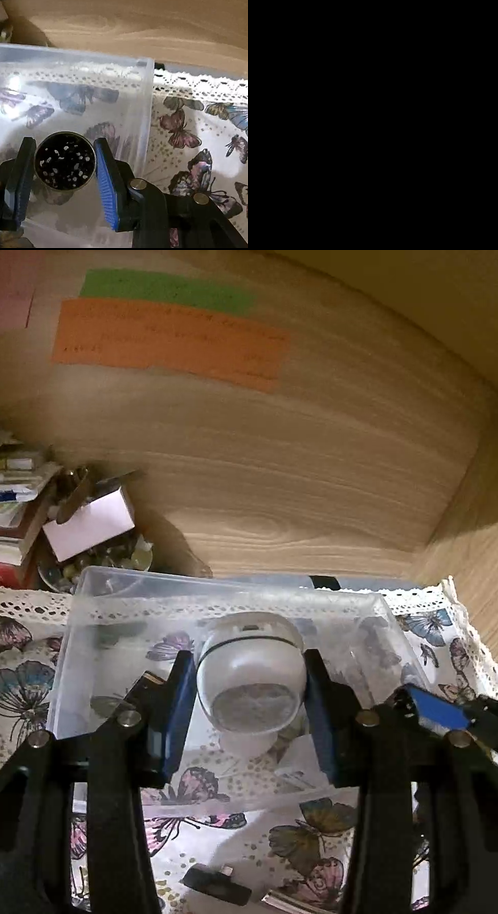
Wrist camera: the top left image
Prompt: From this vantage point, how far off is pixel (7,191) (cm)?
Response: I'd estimate 6.7 centimetres.

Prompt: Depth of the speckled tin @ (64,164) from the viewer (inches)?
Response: About 4.4 inches from the camera.

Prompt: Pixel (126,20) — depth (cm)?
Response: About 28.7 centimetres.

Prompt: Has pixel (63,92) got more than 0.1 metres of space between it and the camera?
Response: Yep

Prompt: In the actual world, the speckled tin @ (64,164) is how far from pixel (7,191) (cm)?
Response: Around 4.6 centimetres, point to point.

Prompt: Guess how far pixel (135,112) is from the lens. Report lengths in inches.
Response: I'd estimate 9.6 inches.

